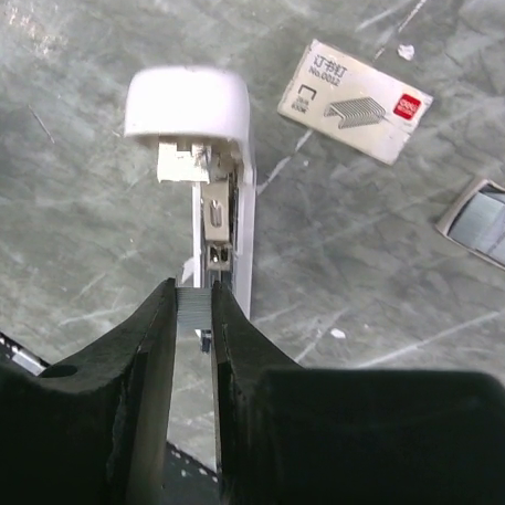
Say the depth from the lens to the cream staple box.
Estimated at 6.9in.
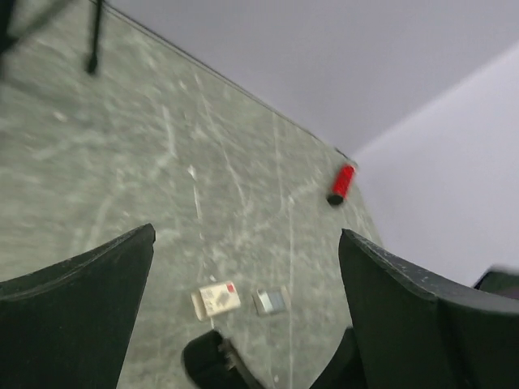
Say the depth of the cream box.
Estimated at 14.1in.
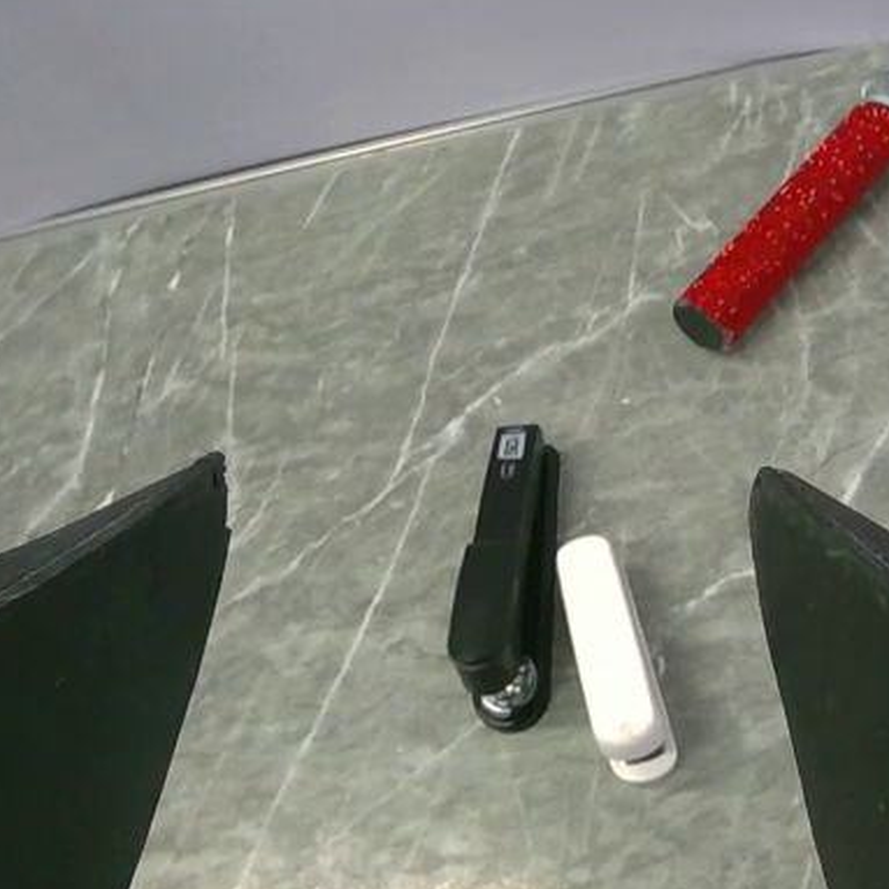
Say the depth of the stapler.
Estimated at 16.2in.
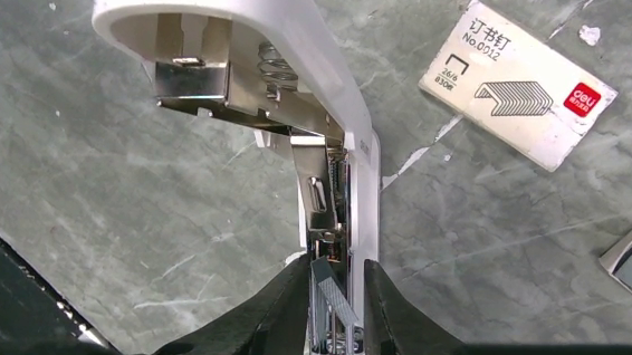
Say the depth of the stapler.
Estimated at 2.6in.
